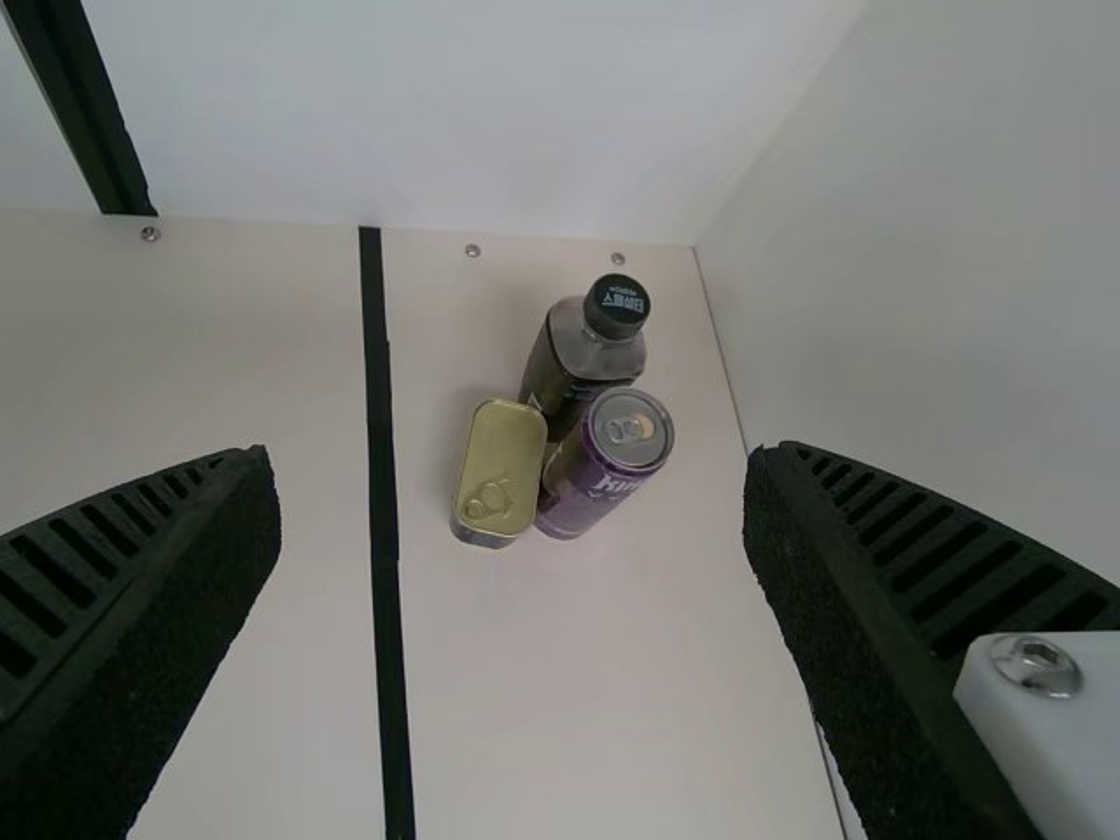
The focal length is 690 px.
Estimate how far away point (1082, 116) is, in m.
0.34
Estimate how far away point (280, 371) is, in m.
0.52
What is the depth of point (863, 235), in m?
0.47
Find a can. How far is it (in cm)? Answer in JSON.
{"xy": [620, 445], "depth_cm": 40.0}
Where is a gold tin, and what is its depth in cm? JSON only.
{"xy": [499, 480], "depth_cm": 48.3}
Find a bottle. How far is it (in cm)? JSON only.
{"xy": [588, 350], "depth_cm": 44.7}
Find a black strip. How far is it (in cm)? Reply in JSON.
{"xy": [53, 30], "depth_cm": 40.5}
